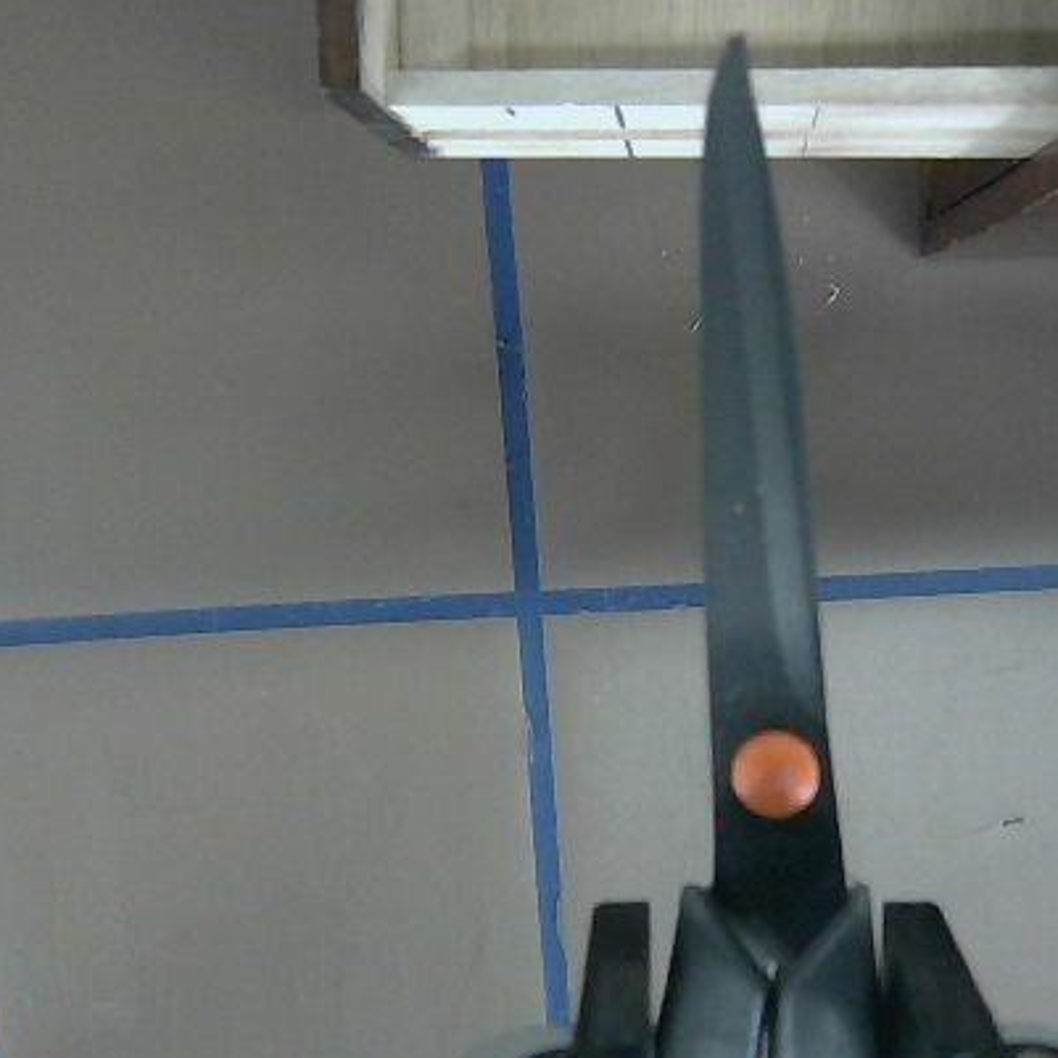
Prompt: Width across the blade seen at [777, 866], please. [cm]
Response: 1.2cm

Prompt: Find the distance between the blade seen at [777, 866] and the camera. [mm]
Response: 143mm

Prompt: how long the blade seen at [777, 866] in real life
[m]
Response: 0.103m

